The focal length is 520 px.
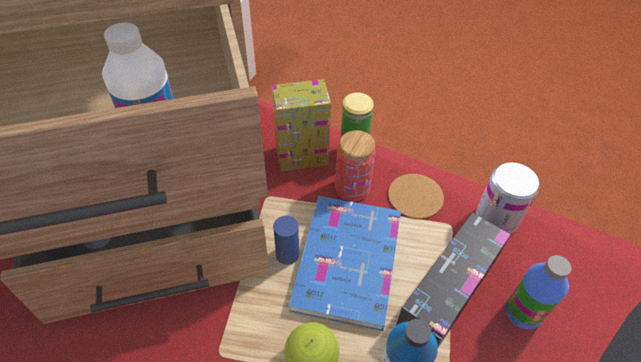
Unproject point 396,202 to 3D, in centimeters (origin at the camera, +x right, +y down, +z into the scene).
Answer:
(13.3, 3.8, 91.1)

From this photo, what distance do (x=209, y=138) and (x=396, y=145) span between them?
6.099 ft

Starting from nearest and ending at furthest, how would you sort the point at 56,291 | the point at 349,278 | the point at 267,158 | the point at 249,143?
the point at 249,143
the point at 56,291
the point at 349,278
the point at 267,158

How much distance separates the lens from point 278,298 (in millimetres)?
798

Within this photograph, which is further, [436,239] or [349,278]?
[436,239]

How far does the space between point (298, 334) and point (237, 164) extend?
32.0 centimetres

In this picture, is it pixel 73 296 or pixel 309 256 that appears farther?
pixel 309 256

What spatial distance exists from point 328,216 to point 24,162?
1.750 feet

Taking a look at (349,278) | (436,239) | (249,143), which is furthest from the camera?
(436,239)

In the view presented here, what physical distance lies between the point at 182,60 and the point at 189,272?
0.299 metres

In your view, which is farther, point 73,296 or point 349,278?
point 349,278

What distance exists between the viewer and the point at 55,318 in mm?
748

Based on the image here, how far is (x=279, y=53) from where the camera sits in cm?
262.6

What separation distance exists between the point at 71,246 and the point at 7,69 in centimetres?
31.3

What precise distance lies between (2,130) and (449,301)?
1.892 ft

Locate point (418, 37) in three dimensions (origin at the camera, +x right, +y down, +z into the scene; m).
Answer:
(0.514, -0.755, 2.728)

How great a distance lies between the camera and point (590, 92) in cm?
248.2

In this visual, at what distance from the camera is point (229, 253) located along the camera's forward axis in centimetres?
73.2

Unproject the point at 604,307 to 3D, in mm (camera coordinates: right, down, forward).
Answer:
(436, 195, 800)

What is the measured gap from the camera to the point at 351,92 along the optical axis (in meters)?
2.453

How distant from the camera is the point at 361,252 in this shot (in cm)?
82.9

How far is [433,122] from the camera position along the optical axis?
2334 mm

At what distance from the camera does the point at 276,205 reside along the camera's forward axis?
90.7cm
